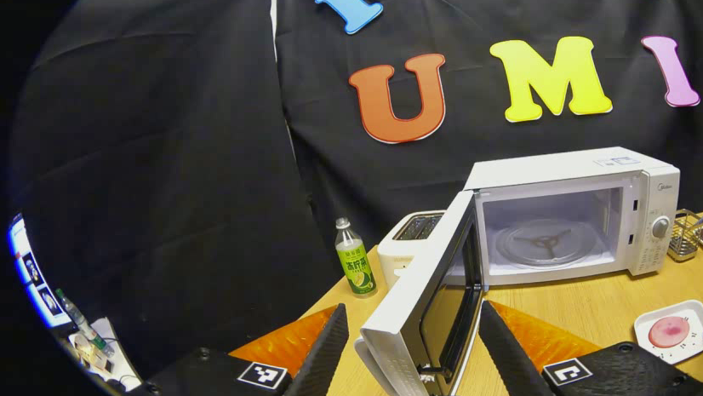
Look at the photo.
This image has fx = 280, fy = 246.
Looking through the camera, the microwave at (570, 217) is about 497 mm away.
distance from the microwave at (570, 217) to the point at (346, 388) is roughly 637 mm
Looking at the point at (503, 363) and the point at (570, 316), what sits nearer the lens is the point at (503, 363).
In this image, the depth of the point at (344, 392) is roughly 312 mm.
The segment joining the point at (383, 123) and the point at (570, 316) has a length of 724 mm.
